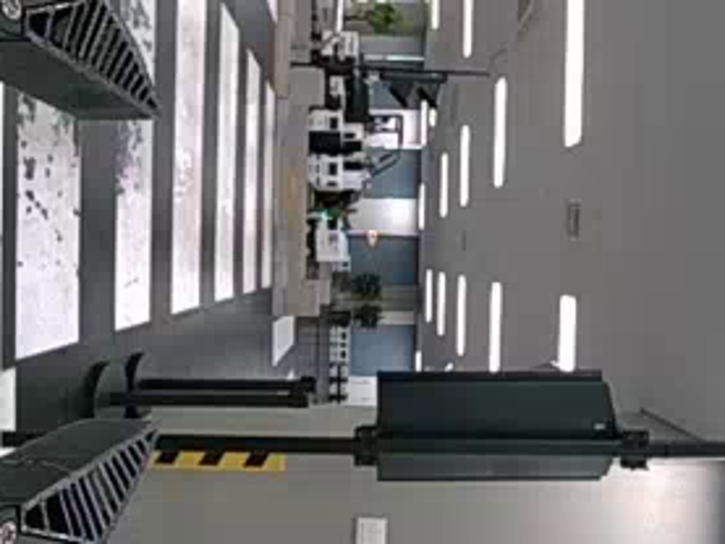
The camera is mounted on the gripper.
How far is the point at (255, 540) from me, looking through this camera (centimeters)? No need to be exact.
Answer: About 239 cm.
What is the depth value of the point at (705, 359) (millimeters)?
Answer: Somewhere near 2631 mm.
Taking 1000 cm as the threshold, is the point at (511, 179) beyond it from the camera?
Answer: No.
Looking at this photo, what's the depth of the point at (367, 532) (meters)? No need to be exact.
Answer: Estimated at 2.39 m.
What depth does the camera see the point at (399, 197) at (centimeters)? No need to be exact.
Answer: The depth is 1264 cm.
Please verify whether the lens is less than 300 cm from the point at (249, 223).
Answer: No.
